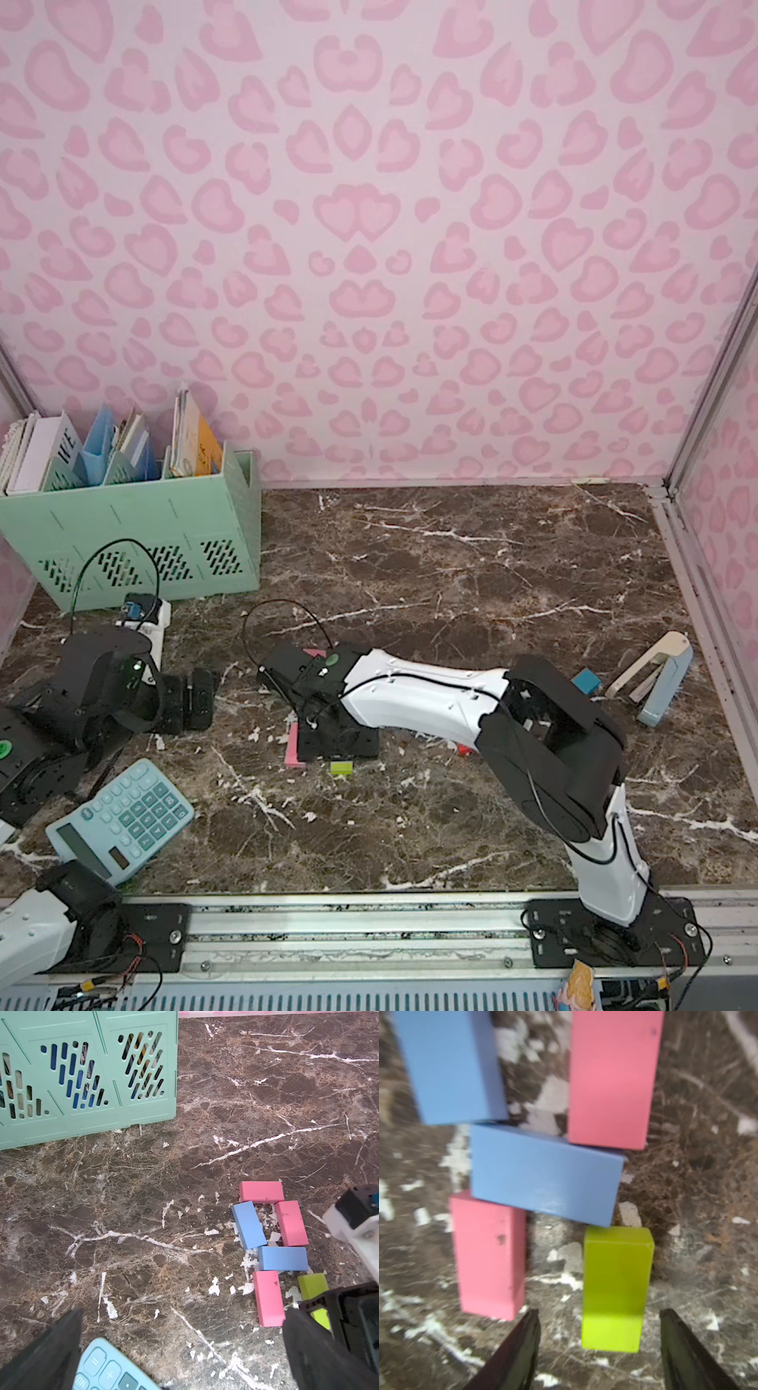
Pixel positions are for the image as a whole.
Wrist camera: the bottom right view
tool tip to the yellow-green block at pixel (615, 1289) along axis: 0.8 cm.
